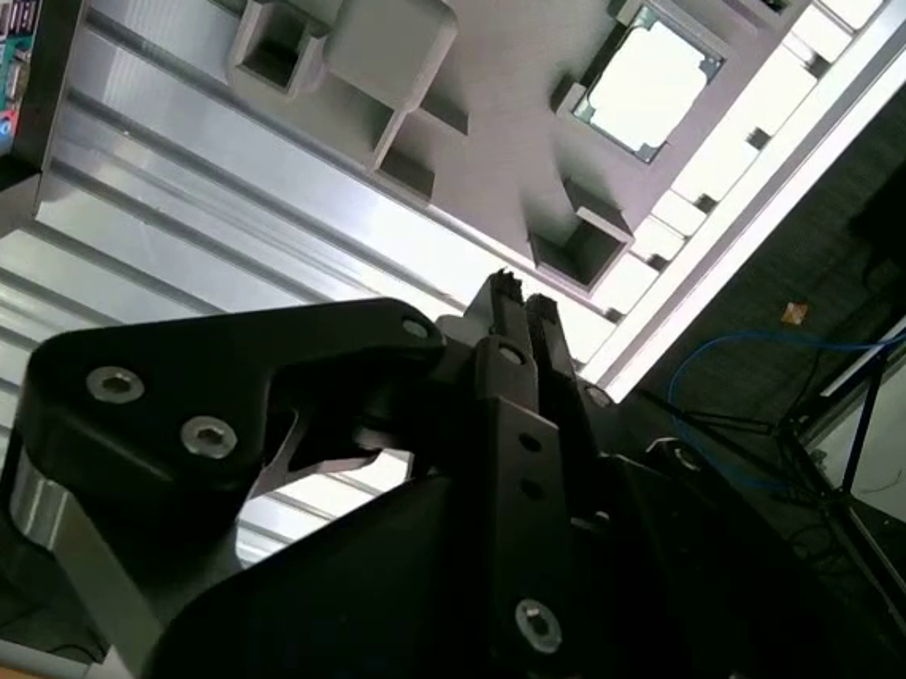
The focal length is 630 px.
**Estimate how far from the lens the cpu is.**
Depth: 283 millimeters.

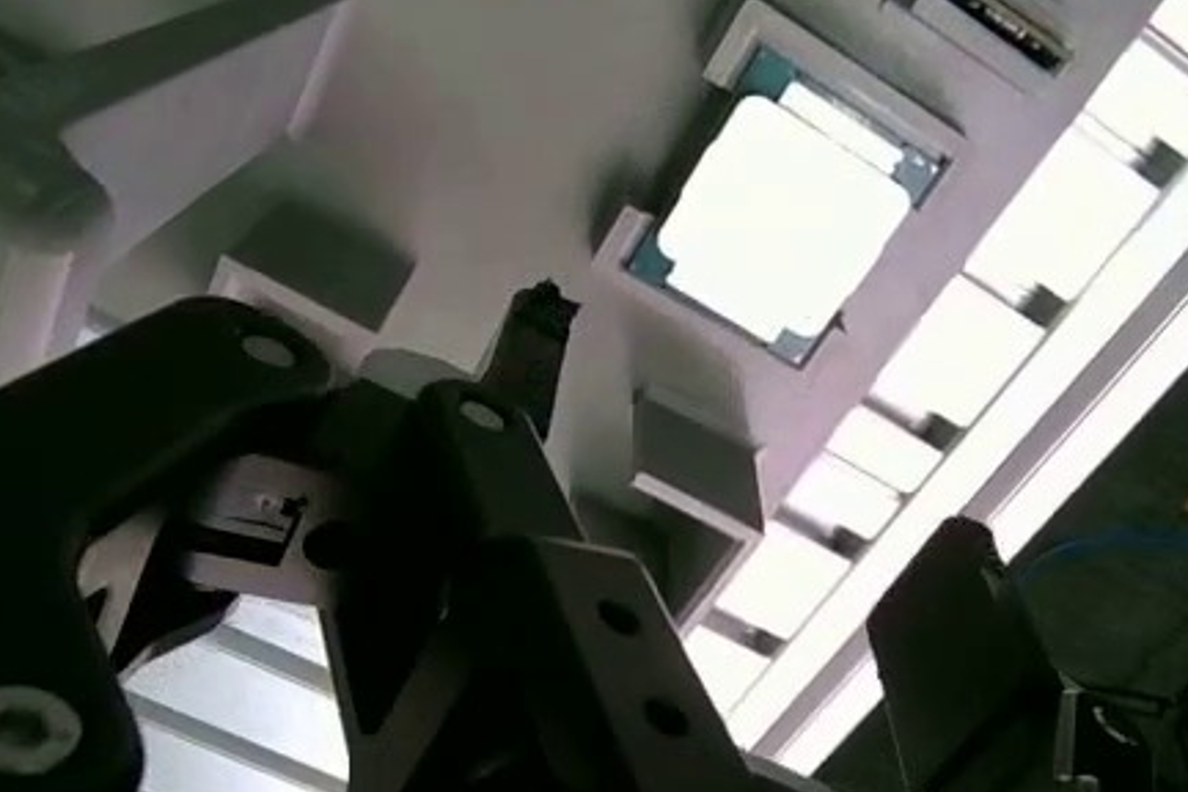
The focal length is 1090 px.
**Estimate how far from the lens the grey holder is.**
Depth: 225 millimeters.

